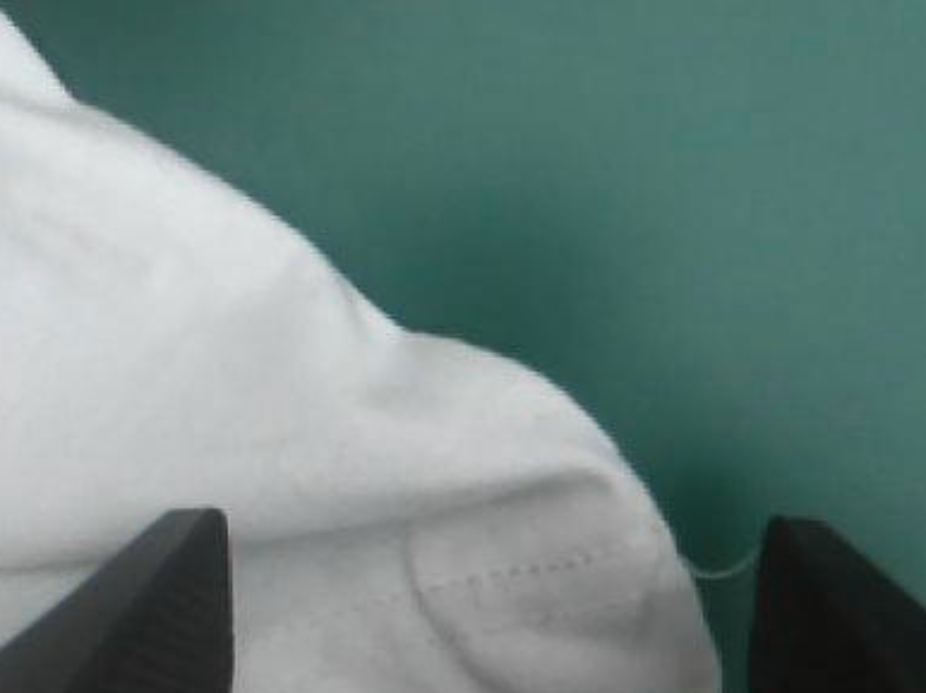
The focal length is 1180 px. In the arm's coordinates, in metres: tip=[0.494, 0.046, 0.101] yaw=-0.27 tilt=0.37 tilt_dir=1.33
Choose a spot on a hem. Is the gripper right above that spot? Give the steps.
Hem: pixel (543, 581)
Where the gripper would land: (492, 564)
Offset right in the picture ≈ 0.006 m
Offset up in the picture ≈ -0.002 m
Picture right, in the arm's axes = (cos(yaw), sin(yaw)) = (cos(-0.27), sin(-0.27)) = (0.964, -0.267)
Picture up, in the arm's axes = (-sin(yaw), cos(yaw)) = (0.267, 0.964)
Move = offset right * picture right + offset up * picture up = 0.006 * (0.964, -0.267) + (-0.002) * (0.267, 0.964) = (0.005, -0.004) m
Goal = tip + move = (0.494, 0.046) + (0.005, -0.004) = (0.499, 0.042) m
Length of the move = sqrt(0.005^2 + (-0.004)^2) = 0.006 m
Lined up (within 0.02 m)? 0.006 < 0.02, so yes
